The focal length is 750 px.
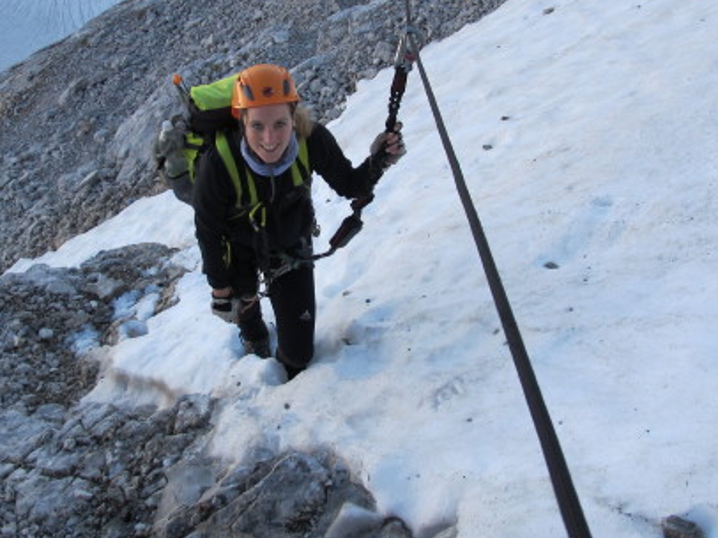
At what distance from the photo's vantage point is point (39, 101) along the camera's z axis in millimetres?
14018

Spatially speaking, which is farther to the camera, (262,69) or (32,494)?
(32,494)

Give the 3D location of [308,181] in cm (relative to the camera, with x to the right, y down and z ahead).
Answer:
(-26, -44, 377)

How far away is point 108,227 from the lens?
950 centimetres

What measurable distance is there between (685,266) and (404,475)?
6.19 ft

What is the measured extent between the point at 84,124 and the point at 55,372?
26.5 ft

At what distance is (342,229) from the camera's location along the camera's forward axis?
4.45 metres

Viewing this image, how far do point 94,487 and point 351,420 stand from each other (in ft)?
5.08

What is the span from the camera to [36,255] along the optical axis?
401 inches

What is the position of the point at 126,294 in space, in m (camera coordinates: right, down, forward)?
(-2.21, 0.24, 6.97)

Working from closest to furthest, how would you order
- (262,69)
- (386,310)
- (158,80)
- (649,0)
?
(262,69) < (386,310) < (649,0) < (158,80)

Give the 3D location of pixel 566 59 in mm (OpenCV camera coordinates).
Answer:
(1940, -1972, 7144)

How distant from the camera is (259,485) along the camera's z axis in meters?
3.56

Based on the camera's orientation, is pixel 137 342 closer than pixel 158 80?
Yes

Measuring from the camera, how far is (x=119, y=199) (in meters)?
10.5

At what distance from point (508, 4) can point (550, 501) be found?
775cm

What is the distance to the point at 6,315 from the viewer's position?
6312 millimetres

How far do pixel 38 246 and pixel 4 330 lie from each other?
4550mm

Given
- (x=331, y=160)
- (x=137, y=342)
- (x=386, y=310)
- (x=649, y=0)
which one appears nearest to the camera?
(x=331, y=160)

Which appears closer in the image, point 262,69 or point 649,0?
point 262,69

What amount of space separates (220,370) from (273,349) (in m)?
0.39

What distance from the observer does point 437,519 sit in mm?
3202

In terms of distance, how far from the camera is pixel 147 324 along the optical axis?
6.20 metres
